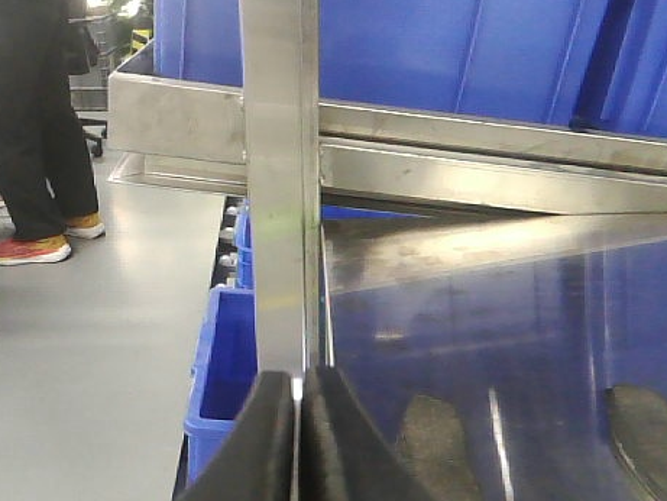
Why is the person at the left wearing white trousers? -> The person's trousers are actually black, not white.
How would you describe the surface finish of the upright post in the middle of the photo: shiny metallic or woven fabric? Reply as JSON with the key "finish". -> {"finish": "shiny metallic"}
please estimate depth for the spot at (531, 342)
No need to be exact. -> 45 cm
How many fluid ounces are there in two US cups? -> There are 16 US fluid ounces in two US cups.
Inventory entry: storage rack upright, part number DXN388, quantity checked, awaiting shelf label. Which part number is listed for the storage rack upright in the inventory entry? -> The part number listed for the storage rack upright is DXN388.
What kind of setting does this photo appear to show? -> It appears to be an indoor work or storage area with metal framing and plastic bins on a smooth grey floor.
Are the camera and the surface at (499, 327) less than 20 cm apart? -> No
